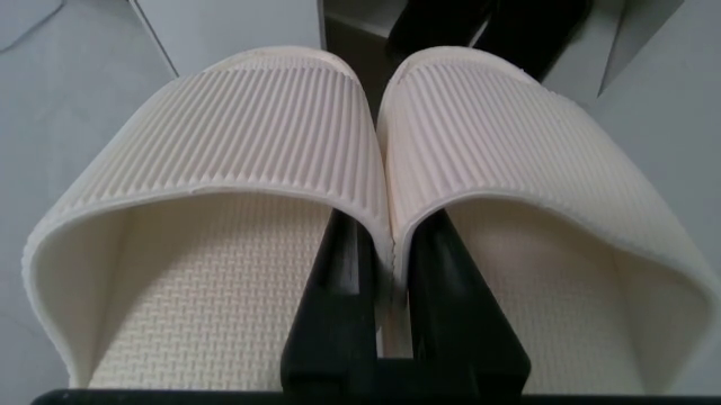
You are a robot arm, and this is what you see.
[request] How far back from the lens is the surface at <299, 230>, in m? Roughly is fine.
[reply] It's about 0.14 meters away.
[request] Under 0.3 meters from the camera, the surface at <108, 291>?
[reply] Yes.
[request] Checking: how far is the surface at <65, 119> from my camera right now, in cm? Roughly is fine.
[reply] I'd say 87 centimeters.
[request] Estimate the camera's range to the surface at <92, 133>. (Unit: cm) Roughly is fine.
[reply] Its depth is about 85 centimeters.
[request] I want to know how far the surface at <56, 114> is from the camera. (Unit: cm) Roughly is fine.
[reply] Roughly 88 centimeters from the viewpoint.
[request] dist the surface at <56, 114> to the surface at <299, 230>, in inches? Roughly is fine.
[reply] The distance is about 40 inches.
